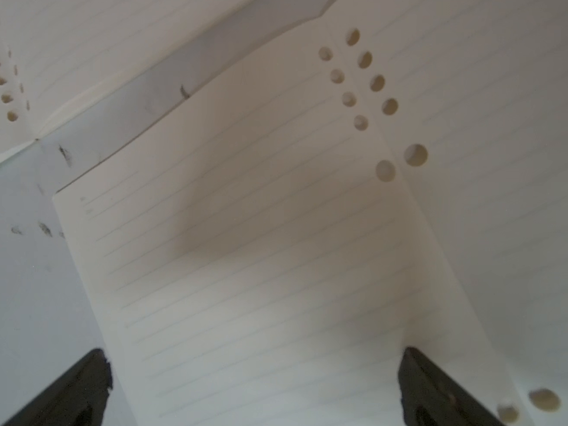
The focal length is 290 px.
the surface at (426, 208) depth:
4.7 in
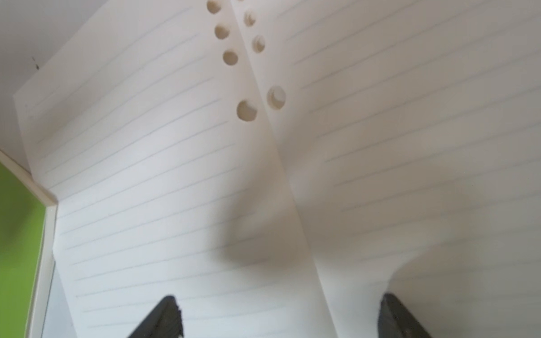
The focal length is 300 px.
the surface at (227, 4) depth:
4.3 in
